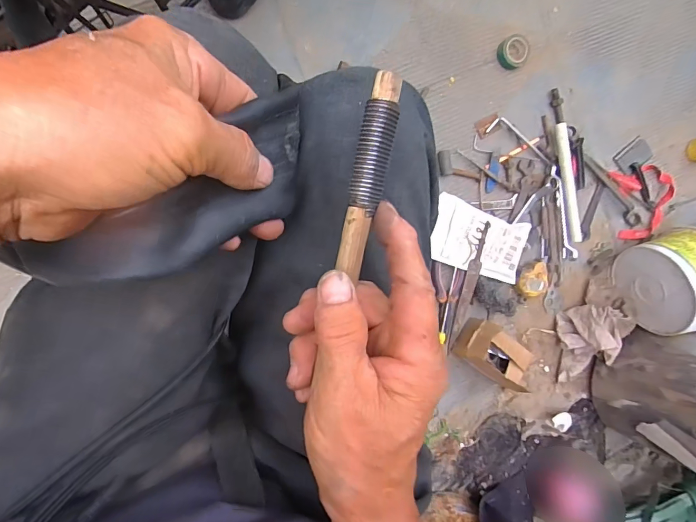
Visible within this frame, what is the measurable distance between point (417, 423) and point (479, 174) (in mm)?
661

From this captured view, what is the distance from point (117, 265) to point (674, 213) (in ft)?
3.445

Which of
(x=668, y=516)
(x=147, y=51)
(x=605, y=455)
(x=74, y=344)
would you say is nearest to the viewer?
(x=147, y=51)

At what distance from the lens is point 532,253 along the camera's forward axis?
795mm

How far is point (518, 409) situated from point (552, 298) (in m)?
0.242

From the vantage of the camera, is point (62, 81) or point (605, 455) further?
point (605, 455)

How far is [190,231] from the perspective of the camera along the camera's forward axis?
0.164m

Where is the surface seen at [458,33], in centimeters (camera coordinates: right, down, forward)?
(19.3, -40.6, 72.1)

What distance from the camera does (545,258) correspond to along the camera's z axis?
814 millimetres

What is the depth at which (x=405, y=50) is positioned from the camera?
70.3 centimetres

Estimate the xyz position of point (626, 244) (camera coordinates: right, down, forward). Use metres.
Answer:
(0.568, -0.034, 0.864)

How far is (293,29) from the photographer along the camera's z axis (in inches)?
25.95

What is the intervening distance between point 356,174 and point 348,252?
0.038 m

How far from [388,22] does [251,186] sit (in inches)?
25.44

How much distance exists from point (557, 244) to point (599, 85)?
311 mm

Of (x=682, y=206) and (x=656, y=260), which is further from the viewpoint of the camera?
(x=682, y=206)

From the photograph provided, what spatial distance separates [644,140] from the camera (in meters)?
0.842

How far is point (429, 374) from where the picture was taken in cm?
18.1

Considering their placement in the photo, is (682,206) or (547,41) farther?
(682,206)

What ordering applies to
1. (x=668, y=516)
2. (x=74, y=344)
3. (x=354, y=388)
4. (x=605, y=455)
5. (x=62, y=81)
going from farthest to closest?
(x=605, y=455) → (x=668, y=516) → (x=74, y=344) → (x=354, y=388) → (x=62, y=81)

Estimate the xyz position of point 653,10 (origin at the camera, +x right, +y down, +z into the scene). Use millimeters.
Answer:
(564, -469, 789)

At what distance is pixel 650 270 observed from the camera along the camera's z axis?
0.773 m

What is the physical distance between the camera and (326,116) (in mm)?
224
